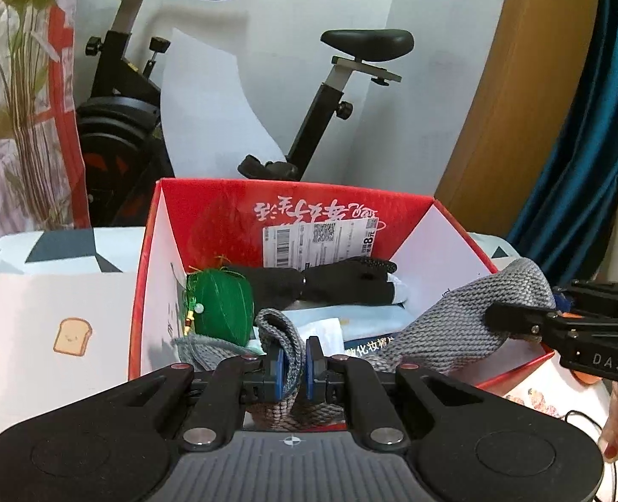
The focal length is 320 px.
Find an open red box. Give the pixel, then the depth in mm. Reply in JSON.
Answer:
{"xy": [299, 193], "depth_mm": 305}

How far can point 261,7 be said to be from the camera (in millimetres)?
797

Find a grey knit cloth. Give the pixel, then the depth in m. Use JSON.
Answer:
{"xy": [447, 333], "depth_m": 0.194}

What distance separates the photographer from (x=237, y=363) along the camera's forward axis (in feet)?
0.323

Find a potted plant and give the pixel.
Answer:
(23,108)

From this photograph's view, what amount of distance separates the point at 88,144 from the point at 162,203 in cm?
65.3

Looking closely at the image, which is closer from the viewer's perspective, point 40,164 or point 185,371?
point 185,371

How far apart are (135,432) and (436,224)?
0.358 m

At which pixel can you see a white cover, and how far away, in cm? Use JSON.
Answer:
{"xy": [45, 320], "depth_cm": 24.4}

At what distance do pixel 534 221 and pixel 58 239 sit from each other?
45.24 inches

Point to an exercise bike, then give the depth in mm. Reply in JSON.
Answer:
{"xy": [334, 108], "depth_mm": 812}

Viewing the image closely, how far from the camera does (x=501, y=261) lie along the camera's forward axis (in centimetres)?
55.4

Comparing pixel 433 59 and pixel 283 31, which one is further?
pixel 283 31

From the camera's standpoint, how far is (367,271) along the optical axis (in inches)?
13.64

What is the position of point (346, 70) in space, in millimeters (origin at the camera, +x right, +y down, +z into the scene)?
(106, -487, 753)

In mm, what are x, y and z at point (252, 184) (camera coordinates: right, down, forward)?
(-51, -61, 285)

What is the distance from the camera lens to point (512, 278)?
7.56 inches

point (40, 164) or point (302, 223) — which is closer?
point (302, 223)

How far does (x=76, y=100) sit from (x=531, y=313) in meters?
0.980

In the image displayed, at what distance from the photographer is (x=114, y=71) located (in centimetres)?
58.4

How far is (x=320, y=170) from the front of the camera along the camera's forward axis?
126.2 centimetres

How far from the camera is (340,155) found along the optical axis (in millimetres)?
1232
